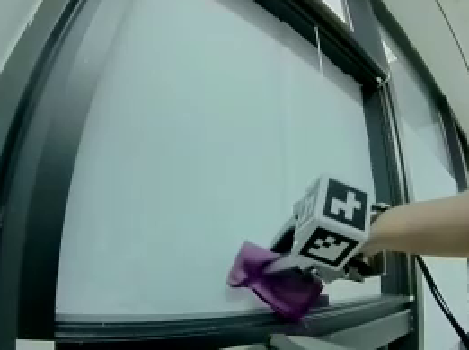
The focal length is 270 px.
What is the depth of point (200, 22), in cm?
47.6
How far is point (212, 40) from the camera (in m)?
0.49
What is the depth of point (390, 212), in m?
0.30
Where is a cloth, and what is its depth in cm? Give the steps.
Location: (272, 279)
Endpoints: (236, 257), (315, 306)
Apparent span = √((315 − 236)² + (306 − 257)²) = 93 px
Actual span ≈ 13.7 cm
Depth = focal length × actual span ÷ apparent span = 270 × 13.7 ÷ 93 = 39.8 cm
